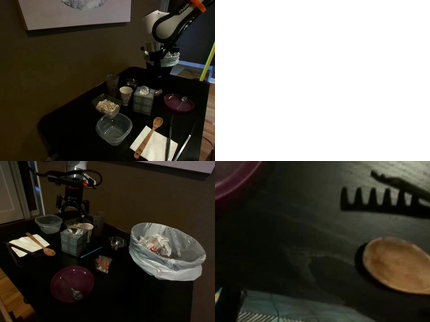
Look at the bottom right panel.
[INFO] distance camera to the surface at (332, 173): 401mm
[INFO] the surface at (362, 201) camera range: 406mm
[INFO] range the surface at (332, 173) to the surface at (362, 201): 40mm
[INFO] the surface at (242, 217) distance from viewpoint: 382mm
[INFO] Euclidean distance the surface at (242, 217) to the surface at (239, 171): 44mm
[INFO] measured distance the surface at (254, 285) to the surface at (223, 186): 100mm
